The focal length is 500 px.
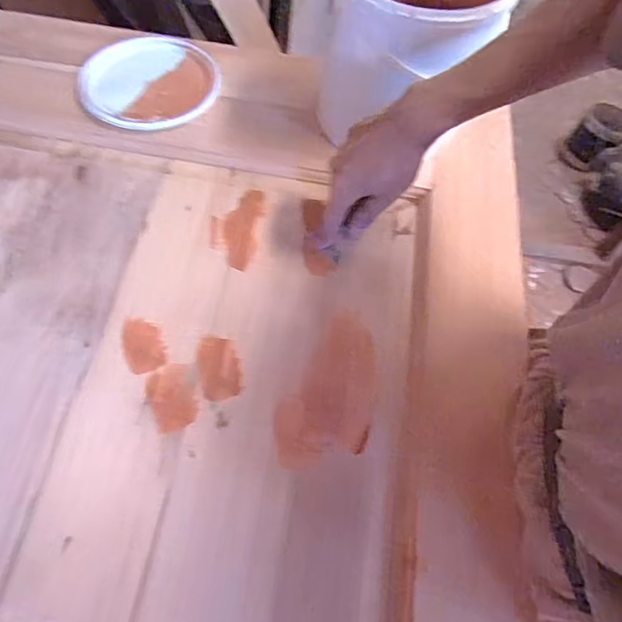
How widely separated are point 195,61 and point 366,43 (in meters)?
0.286

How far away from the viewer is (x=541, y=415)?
431 mm

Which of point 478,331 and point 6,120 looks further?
point 6,120

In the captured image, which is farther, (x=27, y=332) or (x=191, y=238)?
(x=191, y=238)

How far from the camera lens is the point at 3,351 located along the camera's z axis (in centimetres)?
45.0

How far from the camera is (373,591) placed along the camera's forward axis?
39.7cm

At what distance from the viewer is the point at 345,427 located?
454 millimetres

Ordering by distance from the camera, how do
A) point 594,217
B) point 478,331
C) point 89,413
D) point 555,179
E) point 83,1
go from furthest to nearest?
1. point 555,179
2. point 594,217
3. point 83,1
4. point 478,331
5. point 89,413

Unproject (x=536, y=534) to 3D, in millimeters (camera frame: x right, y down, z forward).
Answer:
(166, 165, 395)

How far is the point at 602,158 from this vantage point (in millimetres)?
2017

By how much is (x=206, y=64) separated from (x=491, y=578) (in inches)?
25.83

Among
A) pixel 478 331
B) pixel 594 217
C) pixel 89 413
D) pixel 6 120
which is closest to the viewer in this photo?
pixel 89 413

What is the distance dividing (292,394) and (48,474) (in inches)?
8.50

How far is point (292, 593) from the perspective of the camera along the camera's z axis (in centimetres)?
39.0

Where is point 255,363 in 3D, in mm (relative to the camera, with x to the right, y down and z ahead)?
(-53, 49, 473)

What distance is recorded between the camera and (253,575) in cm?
39.3

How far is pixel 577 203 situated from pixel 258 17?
151.0 centimetres

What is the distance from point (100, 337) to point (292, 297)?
7.56 inches

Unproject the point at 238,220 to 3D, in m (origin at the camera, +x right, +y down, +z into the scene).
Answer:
(-0.082, -0.102, 0.554)

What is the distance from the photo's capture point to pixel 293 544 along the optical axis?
1.334 feet

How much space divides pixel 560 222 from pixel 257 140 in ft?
5.486

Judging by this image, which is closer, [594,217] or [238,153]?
[238,153]

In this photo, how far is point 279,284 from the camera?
51.5 centimetres
